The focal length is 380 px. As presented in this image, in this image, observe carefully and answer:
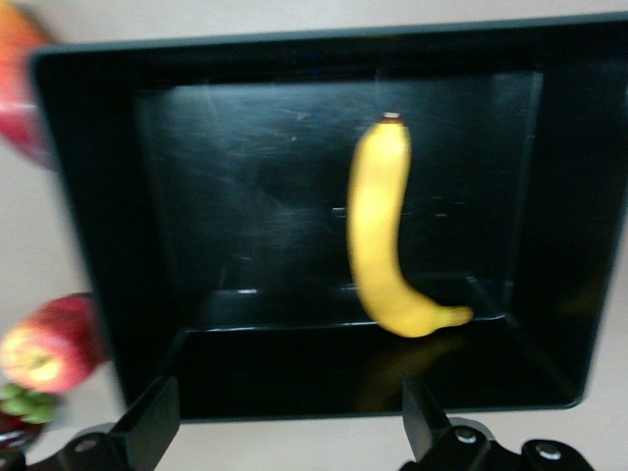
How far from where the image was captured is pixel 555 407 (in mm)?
260

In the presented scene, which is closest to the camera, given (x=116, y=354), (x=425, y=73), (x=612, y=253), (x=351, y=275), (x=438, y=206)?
(x=612, y=253)

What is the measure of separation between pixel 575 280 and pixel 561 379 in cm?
7.6

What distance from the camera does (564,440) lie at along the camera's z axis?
40.4 cm

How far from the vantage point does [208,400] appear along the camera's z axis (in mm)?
279

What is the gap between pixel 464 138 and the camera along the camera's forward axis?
0.294m

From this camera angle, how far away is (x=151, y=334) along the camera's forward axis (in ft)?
0.979

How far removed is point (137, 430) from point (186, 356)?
0.222 metres

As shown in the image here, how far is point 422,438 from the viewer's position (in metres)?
0.121

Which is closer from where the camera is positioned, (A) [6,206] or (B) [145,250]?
(B) [145,250]

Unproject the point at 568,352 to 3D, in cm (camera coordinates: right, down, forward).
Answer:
(18.0, 8.1, 26.9)

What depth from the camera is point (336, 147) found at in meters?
0.297

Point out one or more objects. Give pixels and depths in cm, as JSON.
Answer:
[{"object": "box", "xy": [90, 196], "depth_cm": 23.3}, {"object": "banana", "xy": [378, 235], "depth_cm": 28.2}, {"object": "apple", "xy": [47, 343], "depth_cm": 29.2}]

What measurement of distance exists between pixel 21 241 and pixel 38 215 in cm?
3.2

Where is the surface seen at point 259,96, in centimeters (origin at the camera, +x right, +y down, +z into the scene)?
(-4.3, -10.7, 28.4)

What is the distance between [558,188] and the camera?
269 millimetres

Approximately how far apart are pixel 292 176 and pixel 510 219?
0.185 meters

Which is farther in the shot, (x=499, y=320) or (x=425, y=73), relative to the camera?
(x=499, y=320)
